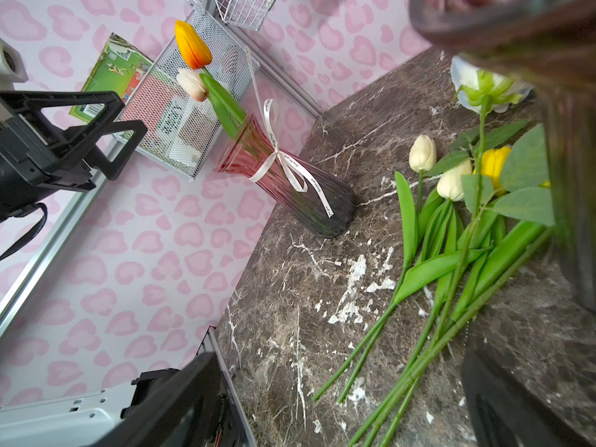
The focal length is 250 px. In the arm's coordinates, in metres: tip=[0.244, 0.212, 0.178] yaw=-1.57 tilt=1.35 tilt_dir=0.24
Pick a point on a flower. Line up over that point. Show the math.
Flower: at (424, 157)
Going straight down, the gripper lands at: (509, 425)
Offset right in the image ≈ 0.026 m (measured in the arm's xy plane; from this camera angle, the point appears left of the landing spot)
Offset up in the image ≈ 0.257 m
Image right, in the arm's axes = (cos(yaw), sin(yaw)) = (cos(-1.57), sin(-1.57)) = (0.001, -1.000)
Image up, in the arm's axes = (-sin(yaw), cos(yaw)) = (1.000, 0.001)
Move = offset right · image right + offset up · image up = 0.026 · (0.001, -1.000) + 0.257 · (1.000, 0.001) = (0.257, -0.026) m
New position = tip + move = (0.244, 0.212) + (0.257, -0.026) = (0.501, 0.186) m
Distance to move = √(0.257² + (-0.026)²) = 0.258 m
Lined up already (within 0.02 m)? 0.258 ≥ 0.02, so no
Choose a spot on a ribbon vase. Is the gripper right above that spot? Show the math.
Ribbon vase: at (312, 194)
Going straight down, the gripper lands at: (509, 425)
Offset right in the image ≈ -0.129 m
Offset up in the image ≈ 0.270 m
Image right, in the arm's axes = (cos(yaw), sin(yaw)) = (cos(-1.57), sin(-1.57)) = (0.001, -1.000)
Image up, in the arm's axes = (-sin(yaw), cos(yaw)) = (1.000, 0.001)
Move = offset right · image right + offset up · image up = -0.129 · (0.001, -1.000) + 0.270 · (1.000, 0.001) = (0.270, 0.129) m
New position = tip + move = (0.244, 0.212) + (0.270, 0.129) = (0.514, 0.341) m
Distance to move = √(0.270² + 0.129²) = 0.299 m
Lined up (within 0.02 m)? 0.299 ≥ 0.02, so no
